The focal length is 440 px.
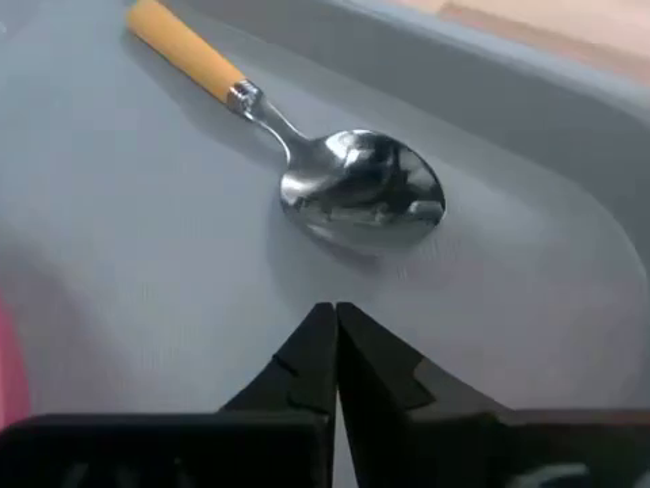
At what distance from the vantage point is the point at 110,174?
0.580 feet

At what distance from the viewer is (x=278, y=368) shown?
0.231 ft

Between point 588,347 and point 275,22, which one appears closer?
point 588,347

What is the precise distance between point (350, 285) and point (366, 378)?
6.0 centimetres

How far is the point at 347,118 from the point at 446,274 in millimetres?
69

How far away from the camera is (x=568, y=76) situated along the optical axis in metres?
0.130

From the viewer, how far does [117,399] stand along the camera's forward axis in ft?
0.439

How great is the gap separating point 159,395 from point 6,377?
4.2 centimetres

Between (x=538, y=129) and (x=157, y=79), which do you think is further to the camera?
(x=157, y=79)

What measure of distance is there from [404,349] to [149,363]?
0.092 meters

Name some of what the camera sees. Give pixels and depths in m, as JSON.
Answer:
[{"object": "spoon", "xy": [359, 194], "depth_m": 0.138}]

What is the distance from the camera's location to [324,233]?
0.139m

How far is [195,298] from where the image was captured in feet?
0.471

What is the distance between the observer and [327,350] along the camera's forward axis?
7.8 centimetres

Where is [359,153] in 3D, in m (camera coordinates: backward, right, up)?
(-0.143, 0.011, 0.029)

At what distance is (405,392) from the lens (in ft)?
0.211

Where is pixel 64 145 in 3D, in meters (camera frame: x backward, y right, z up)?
(-0.191, -0.118, 0.044)

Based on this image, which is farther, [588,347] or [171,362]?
[171,362]
